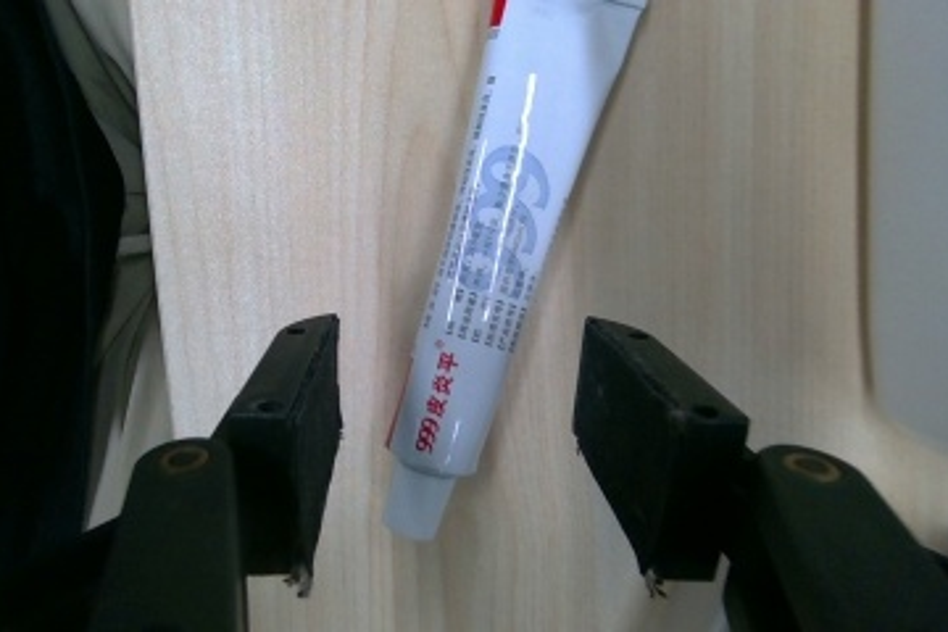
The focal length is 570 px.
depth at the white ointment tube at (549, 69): 0.13m
